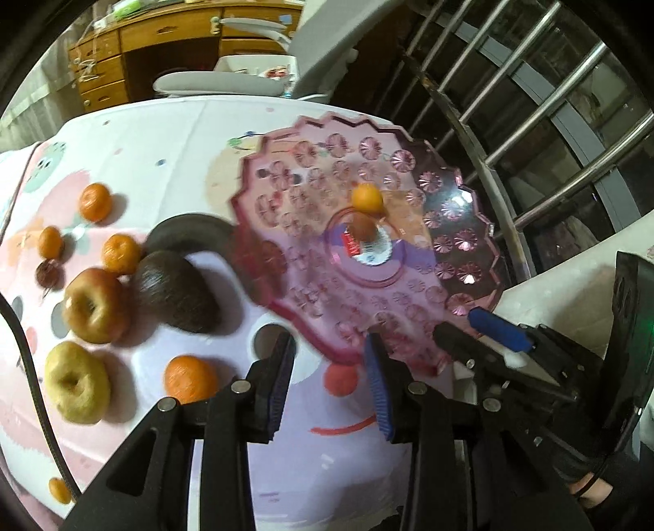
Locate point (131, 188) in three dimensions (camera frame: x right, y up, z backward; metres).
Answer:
(-0.228, 0.104, -0.216)

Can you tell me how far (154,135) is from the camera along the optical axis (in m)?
0.247

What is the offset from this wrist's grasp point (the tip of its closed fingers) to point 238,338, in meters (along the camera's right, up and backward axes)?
(-0.075, -0.018, -0.073)

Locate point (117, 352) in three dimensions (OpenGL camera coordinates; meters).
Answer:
(-0.191, -0.069, -0.164)

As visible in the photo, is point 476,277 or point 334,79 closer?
point 476,277

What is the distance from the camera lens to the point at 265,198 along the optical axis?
0.199 meters

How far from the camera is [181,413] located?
6.1 cm

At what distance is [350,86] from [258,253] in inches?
31.05

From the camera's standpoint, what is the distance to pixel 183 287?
0.163 m

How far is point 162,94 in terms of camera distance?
0.925ft

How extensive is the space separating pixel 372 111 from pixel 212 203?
73.2 centimetres

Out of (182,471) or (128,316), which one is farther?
(128,316)

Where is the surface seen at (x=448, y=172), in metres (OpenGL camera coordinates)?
(0.151, 0.128, -0.266)

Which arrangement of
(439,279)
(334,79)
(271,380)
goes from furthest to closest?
(334,79)
(439,279)
(271,380)

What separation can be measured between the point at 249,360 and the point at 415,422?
16.5cm

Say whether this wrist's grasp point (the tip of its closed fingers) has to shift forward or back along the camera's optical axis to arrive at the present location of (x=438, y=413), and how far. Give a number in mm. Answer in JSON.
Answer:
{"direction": "back", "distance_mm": 68}

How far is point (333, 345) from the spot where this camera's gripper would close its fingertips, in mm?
24

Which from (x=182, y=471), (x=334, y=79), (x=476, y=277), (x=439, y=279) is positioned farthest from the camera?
(x=334, y=79)

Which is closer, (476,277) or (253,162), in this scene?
(253,162)

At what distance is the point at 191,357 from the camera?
0.533 feet

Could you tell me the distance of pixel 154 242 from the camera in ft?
0.618

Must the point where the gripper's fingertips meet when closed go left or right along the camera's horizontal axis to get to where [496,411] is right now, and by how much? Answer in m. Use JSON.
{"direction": "right", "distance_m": 0.054}

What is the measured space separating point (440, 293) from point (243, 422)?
236 millimetres

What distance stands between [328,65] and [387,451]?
60.1 cm

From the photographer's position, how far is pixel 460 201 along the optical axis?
0.866ft

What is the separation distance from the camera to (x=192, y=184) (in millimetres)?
239

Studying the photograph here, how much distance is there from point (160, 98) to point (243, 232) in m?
0.381
